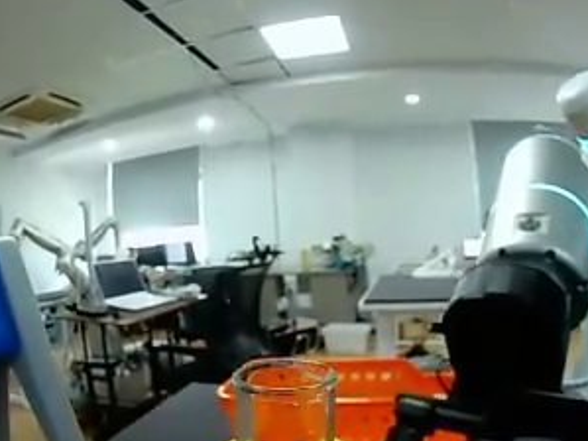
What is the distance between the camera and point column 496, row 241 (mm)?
276 mm.
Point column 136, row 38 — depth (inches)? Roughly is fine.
109 in.
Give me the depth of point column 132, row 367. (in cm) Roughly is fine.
235 cm.
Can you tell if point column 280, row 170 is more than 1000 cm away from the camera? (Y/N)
N.
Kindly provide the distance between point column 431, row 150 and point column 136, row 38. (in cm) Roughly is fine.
371 cm.
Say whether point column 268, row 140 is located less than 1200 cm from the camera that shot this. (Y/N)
Y.
